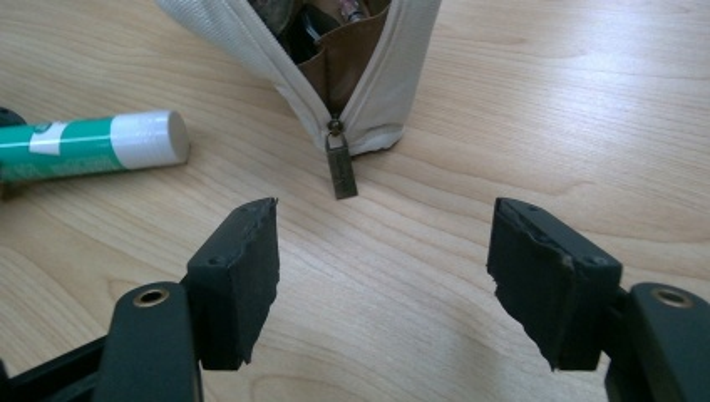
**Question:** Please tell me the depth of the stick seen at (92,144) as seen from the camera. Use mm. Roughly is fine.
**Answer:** 164 millimetres

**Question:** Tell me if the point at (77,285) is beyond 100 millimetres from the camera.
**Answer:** yes

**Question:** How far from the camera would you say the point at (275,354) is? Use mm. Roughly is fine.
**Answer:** 123 millimetres

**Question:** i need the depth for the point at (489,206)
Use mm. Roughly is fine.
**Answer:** 149 millimetres

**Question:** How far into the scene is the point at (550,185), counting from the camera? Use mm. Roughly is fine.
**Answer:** 152 millimetres

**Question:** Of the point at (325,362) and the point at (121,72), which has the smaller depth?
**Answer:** the point at (325,362)

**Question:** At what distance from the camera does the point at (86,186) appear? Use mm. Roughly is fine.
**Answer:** 179 millimetres

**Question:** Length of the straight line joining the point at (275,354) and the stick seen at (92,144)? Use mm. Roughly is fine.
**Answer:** 127 millimetres

